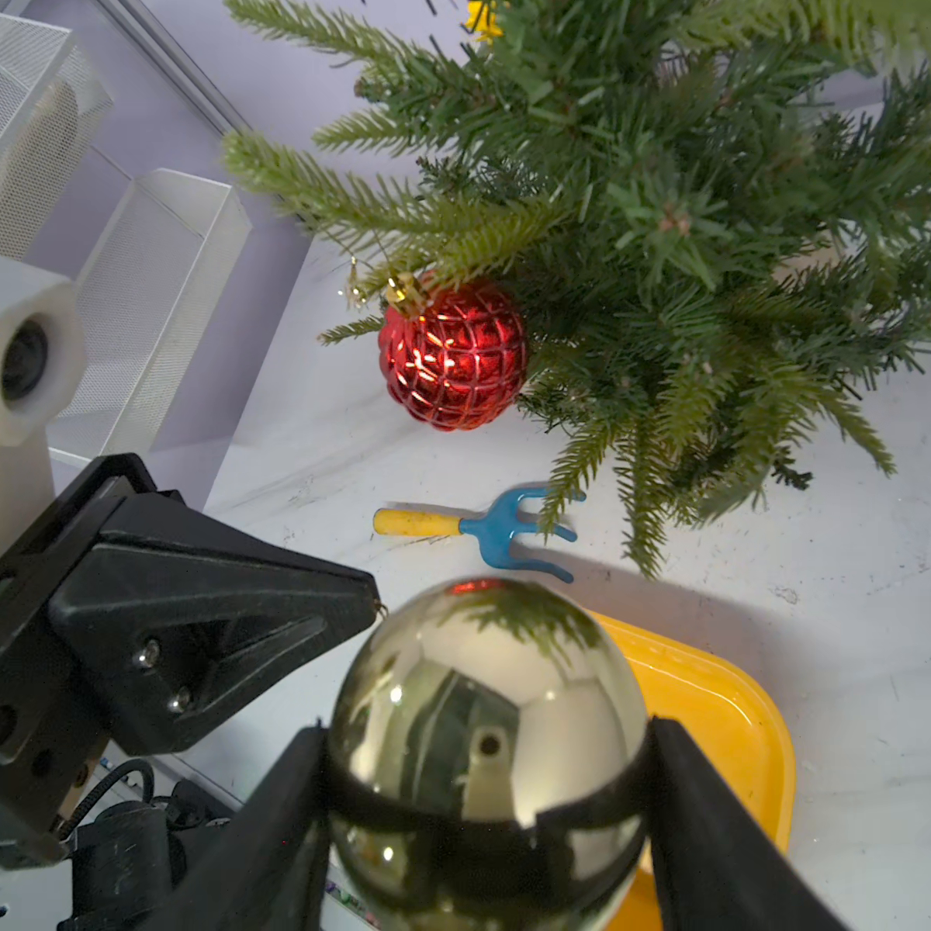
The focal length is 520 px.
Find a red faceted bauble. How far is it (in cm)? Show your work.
Position in the image: (449, 351)
Opposite edges: (387, 384), (525, 336)
Size in pixels = sqrt((525 - 387)**2 + (384 - 336)**2) = 146 px
Real size ~ 5.3 cm
Distance from the camera = focal length * real size / size in pixels = 520 * 5.3 / 146 = 18.9 cm
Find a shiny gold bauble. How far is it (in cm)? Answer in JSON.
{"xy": [490, 719], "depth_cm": 7.9}
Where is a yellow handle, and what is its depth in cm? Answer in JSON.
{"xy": [392, 521], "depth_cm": 53.3}
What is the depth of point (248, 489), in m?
0.693
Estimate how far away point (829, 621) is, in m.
0.353
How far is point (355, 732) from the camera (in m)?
0.086
